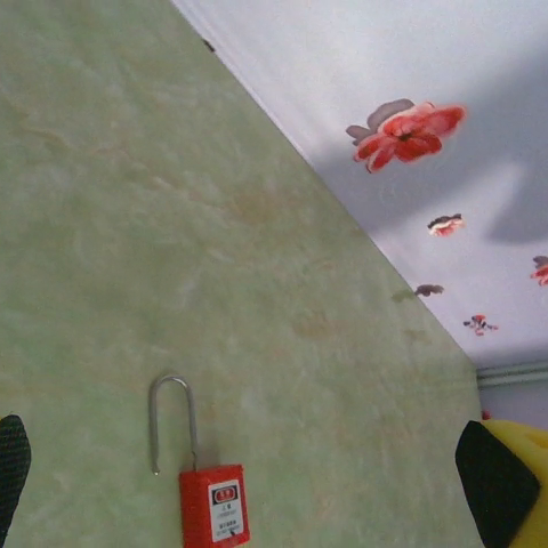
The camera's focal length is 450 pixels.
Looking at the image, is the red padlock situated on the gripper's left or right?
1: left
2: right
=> 1
